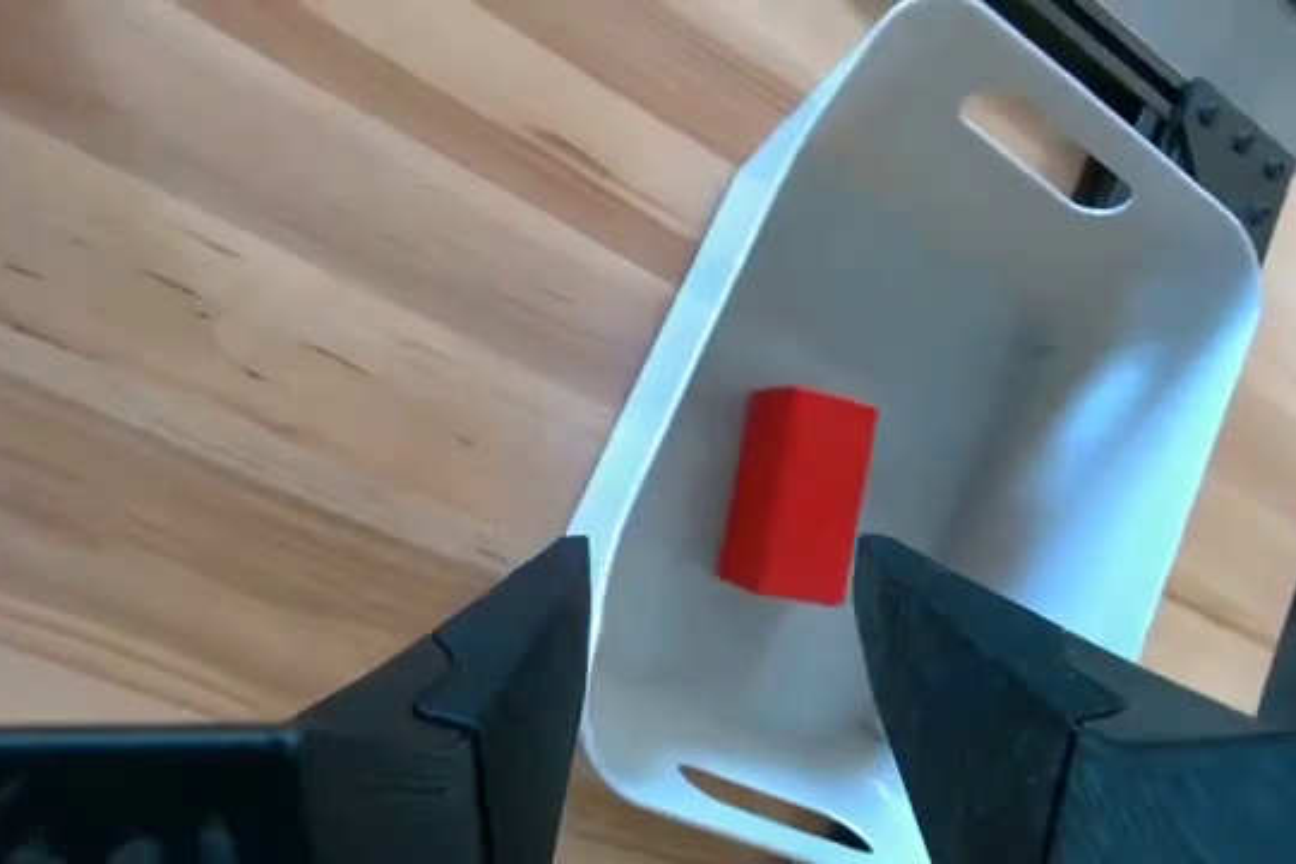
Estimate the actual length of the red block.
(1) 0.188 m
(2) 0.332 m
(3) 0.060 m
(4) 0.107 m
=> (3)
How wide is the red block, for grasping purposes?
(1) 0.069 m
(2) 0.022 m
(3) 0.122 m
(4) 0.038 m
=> (4)
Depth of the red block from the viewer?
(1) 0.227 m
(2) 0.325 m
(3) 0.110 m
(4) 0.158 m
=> (1)
